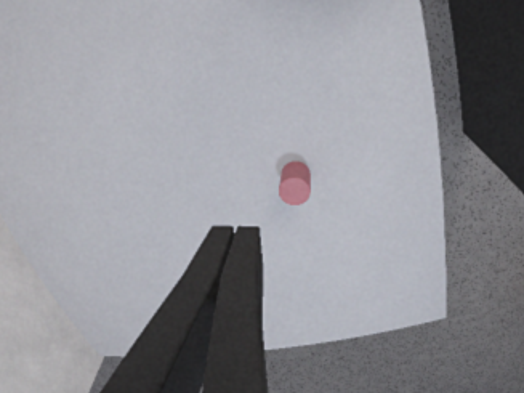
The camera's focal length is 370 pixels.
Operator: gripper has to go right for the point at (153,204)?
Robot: no
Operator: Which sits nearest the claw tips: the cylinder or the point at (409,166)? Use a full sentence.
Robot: Relative to the fingertips, the closer of the cylinder and the point at (409,166) is the cylinder.
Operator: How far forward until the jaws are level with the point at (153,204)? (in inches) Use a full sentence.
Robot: Looking down the gripper's axis, the fingertips are behind the point at (153,204) by 13.4 inches.
